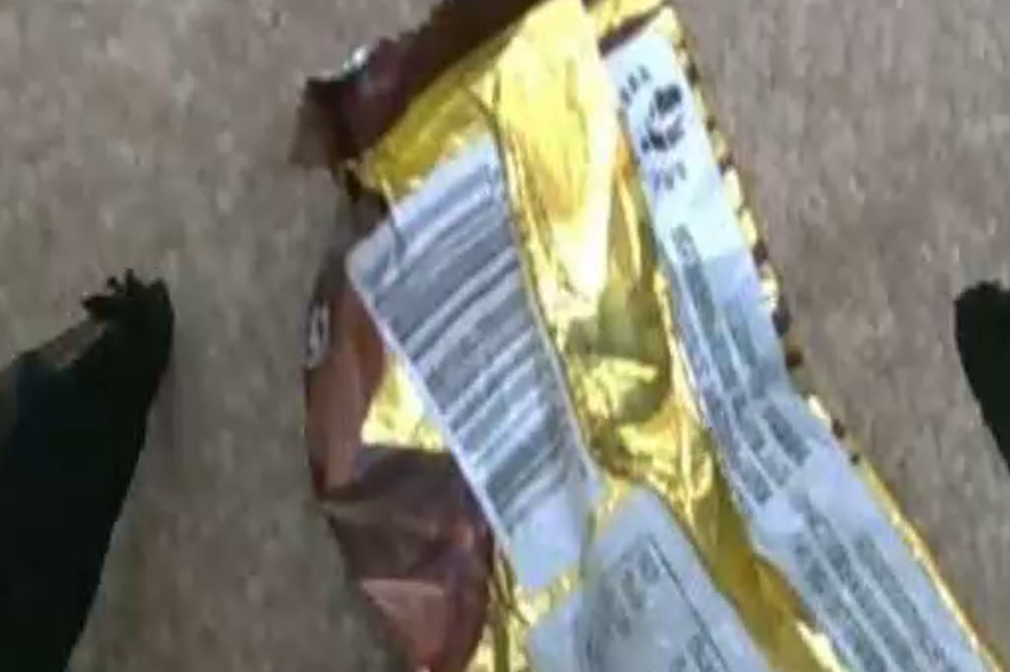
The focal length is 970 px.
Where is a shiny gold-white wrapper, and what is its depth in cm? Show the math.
Pixel: (643, 495)
Opposite edges: (397, 650), (843, 423)
Size in pixels = √((843 - 397)² + (650 - 423)²) = 500 px
Real size ≈ 7.2 cm
Distance = focal length · real size / size in pixels = 970 · 7.2 / 500 = 14.0 cm
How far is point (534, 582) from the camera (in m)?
0.12
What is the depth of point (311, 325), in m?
0.14
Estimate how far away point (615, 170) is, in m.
0.14
